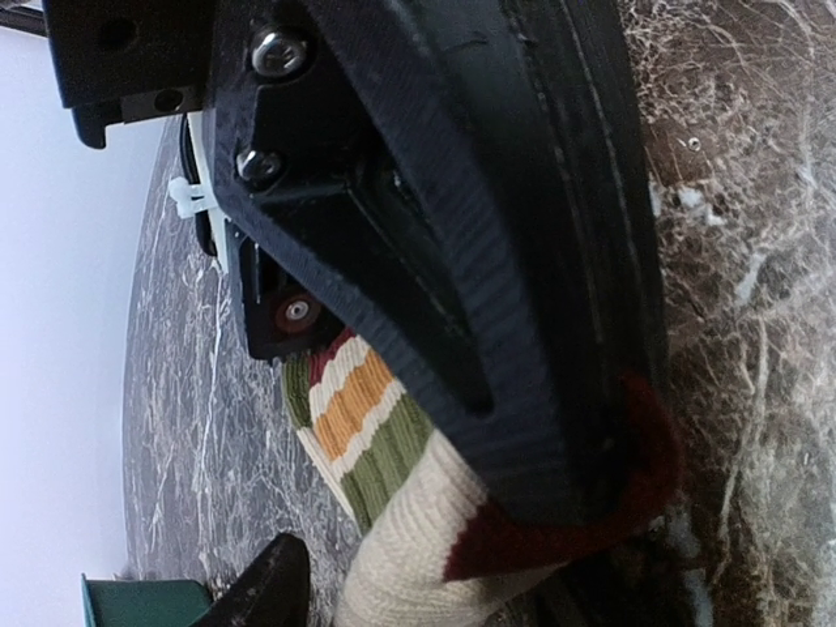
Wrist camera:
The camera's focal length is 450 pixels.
gripper advance to level with the green bin at pixel (114, 604) - 1.5 in
jaw alignment to the green bin at pixel (114, 604) - 6.9 in to the left; 5.6 in down
